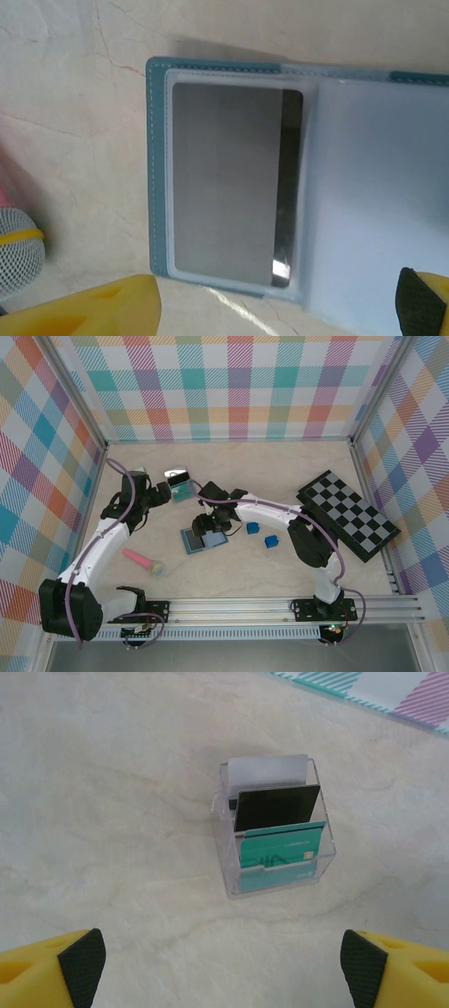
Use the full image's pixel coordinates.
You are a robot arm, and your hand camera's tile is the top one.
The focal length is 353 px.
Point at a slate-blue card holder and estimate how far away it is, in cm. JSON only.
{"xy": [412, 202], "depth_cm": 12.1}
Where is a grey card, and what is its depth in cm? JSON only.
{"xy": [226, 181], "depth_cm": 14.9}
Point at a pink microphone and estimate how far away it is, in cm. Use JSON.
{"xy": [13, 252], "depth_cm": 20.2}
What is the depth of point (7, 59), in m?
0.211
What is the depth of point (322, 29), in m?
0.132
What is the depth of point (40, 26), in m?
0.194
